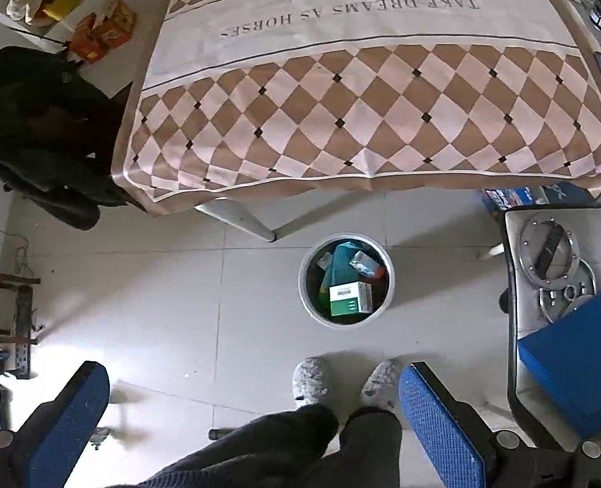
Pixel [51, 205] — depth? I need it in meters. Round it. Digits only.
0.93
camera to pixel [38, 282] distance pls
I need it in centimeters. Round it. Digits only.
160
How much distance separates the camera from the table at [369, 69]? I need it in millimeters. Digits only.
467
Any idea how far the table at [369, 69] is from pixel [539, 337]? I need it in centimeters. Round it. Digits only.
56
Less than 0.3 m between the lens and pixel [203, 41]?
No
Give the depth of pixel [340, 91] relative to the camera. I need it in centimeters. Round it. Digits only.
47
